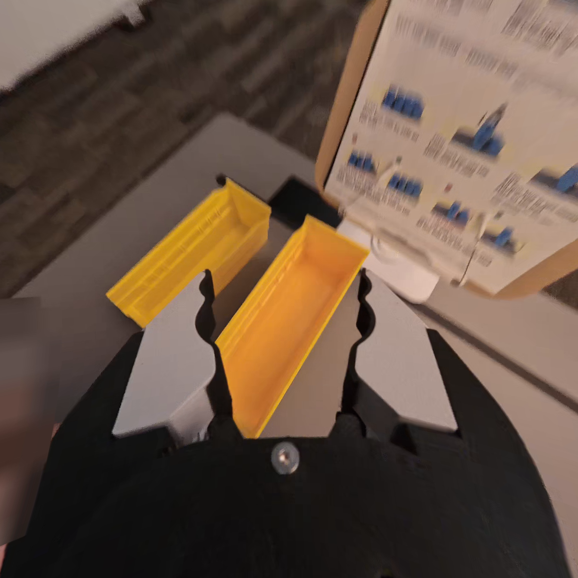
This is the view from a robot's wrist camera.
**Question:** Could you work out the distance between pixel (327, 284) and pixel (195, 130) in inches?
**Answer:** 67.3 inches

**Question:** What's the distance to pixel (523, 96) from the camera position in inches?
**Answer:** 8.6 inches

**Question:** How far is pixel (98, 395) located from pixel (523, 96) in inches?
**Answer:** 14.4 inches

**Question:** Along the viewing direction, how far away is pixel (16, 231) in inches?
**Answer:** 54.1 inches

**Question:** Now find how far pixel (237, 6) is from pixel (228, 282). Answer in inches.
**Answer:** 113.8 inches

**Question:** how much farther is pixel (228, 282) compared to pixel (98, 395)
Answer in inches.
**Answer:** 16.5 inches

